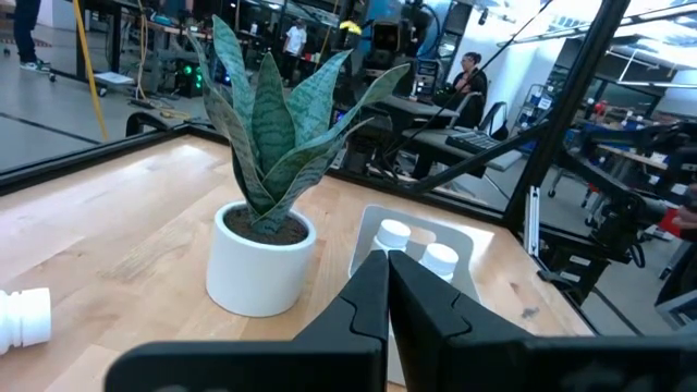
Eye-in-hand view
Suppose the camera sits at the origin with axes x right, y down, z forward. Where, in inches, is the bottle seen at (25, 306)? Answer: (-8.3, 2.7, 8.9)
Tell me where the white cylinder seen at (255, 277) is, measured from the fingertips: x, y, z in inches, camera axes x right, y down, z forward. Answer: (-3.7, 1.9, 7.6)
